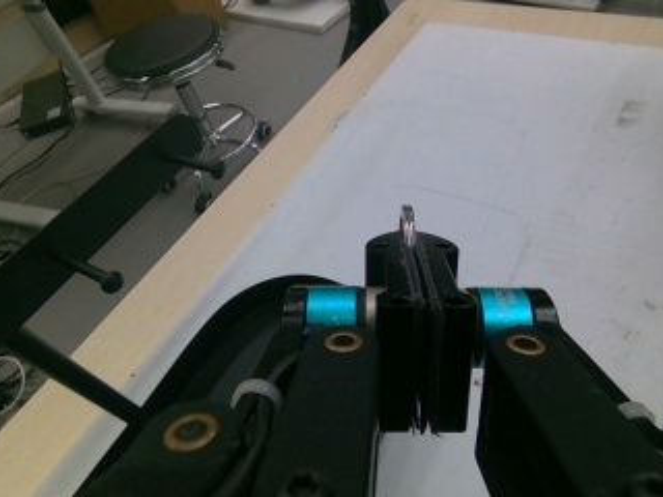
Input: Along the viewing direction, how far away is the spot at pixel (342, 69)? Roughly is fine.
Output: Approximately 65cm.
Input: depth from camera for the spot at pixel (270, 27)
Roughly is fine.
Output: Looks like 219cm.
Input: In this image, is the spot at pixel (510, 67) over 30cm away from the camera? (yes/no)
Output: yes
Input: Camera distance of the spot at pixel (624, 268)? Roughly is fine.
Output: 34cm from the camera.
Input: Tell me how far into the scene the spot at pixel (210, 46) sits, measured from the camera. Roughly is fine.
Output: It's roughly 117cm from the lens.
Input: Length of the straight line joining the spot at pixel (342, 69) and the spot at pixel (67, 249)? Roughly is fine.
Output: Best guess: 53cm.
